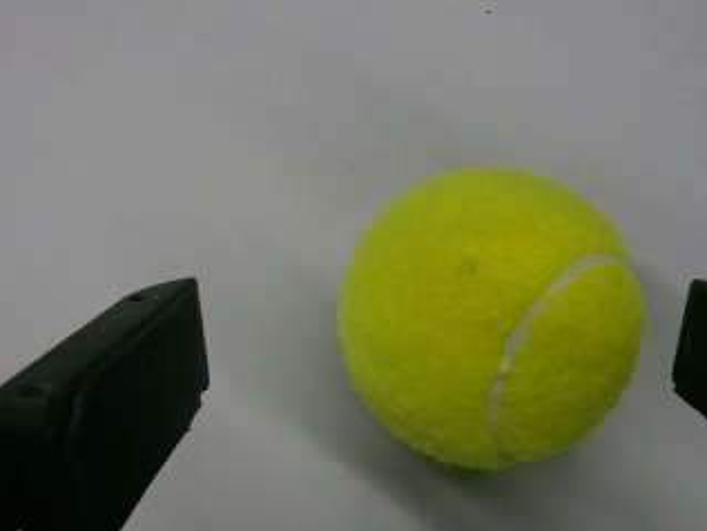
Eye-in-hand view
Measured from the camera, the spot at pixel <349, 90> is 17 centimetres away.
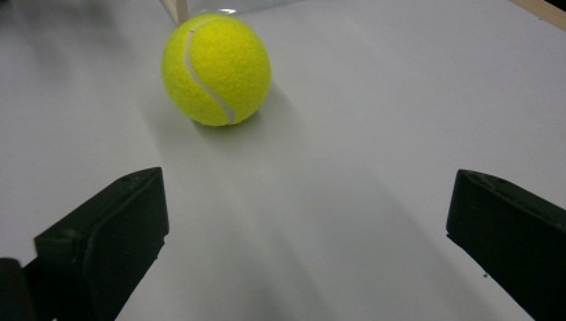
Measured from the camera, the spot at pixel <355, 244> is 16 centimetres away.
